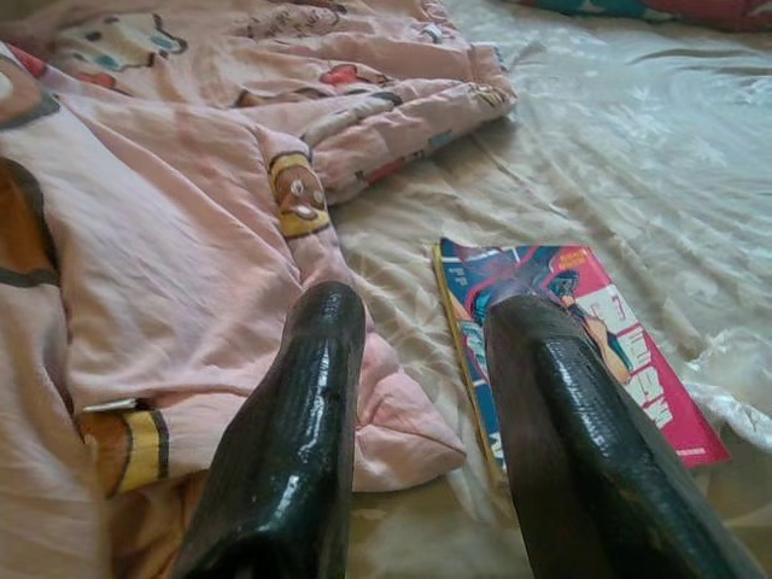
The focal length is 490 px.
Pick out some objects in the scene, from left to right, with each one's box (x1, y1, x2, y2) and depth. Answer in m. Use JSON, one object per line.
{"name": "pink cartoon blanket", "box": [0, 0, 514, 578], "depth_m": 0.322}
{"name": "pink comic book", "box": [434, 239, 730, 468], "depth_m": 0.385}

